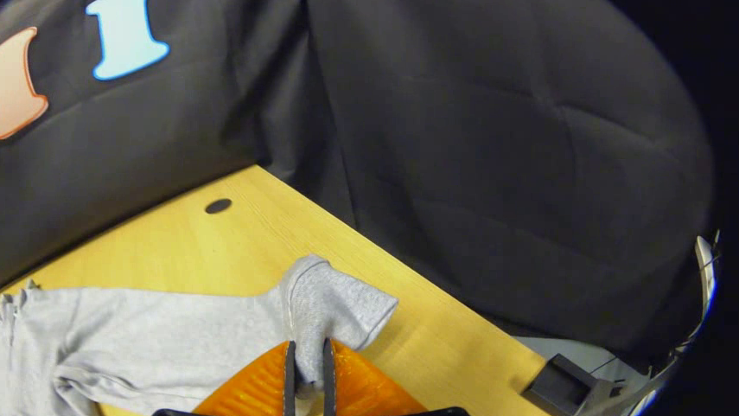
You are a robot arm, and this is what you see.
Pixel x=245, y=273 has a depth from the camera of 0.324 m.
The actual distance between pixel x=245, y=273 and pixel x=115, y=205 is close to 0.394 m.
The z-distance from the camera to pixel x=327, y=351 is 0.118 m.
